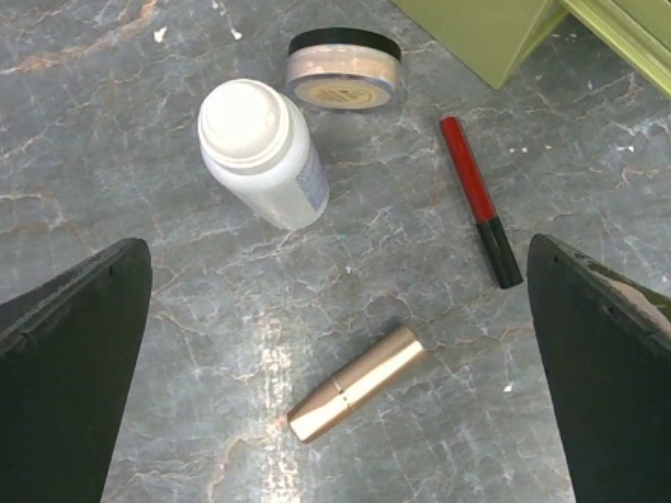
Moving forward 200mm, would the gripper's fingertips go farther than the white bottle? yes
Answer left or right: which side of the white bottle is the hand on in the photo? right
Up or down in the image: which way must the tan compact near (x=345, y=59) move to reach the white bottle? down
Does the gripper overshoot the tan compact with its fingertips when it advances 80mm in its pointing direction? no
